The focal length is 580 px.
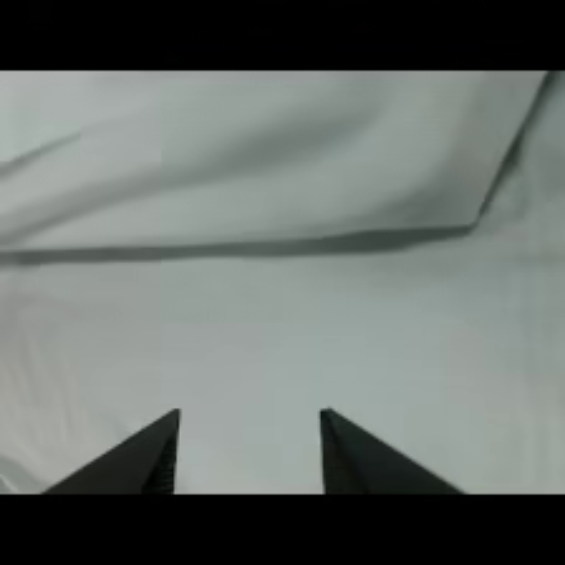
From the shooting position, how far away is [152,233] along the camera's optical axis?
0.966 feet

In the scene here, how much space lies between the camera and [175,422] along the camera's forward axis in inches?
7.10

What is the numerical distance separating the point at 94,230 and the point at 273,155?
136 mm

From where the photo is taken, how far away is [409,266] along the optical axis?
0.694ft

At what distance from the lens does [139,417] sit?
0.353m

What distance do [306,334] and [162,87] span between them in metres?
0.129

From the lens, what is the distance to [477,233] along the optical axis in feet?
0.631

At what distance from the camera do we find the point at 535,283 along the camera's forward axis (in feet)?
0.610

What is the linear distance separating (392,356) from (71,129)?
209 millimetres

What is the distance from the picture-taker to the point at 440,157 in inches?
7.46

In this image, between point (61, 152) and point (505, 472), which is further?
point (61, 152)

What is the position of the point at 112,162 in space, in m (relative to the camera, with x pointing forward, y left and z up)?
(0.298, 0.068, 0.078)

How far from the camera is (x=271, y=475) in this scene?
29.2 cm

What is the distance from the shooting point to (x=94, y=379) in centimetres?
37.5

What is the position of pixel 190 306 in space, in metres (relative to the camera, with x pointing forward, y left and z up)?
(0.294, 0.028, 0.004)

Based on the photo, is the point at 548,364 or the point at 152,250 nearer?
the point at 548,364

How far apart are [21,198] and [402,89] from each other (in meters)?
0.258

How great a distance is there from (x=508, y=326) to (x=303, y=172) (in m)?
0.094

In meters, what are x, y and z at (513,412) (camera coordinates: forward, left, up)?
(0.203, -0.094, -0.035)

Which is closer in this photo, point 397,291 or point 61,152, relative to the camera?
point 397,291

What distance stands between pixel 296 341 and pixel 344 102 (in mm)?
102
